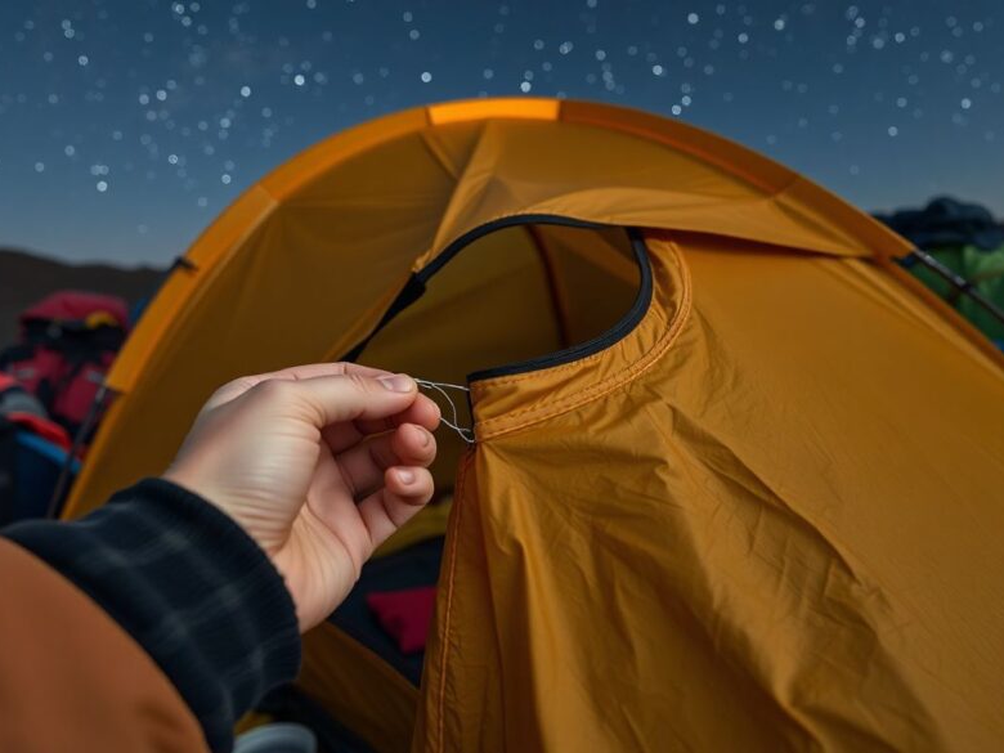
Prompt: What's the camera depth reading for the backpack at <67, 352>? Use feet.
Response: approximately 7.9 ft

Prompt: What's the camera depth reading for the spot at pixel <404, 564>? Use feet.
Response: approximately 4.5 ft

Prompt: What's the camera depth reading for the spot at pixel <71, 350>? Use feet.
Response: approximately 7.9 ft

Prompt: What's the camera depth reading for the spot at pixel <485, 397>? Use feet.
Response: approximately 2.2 ft

Prompt: What's the camera depth reading for the spot at pixel <149, 510>? Use feet.
Response: approximately 1.6 ft

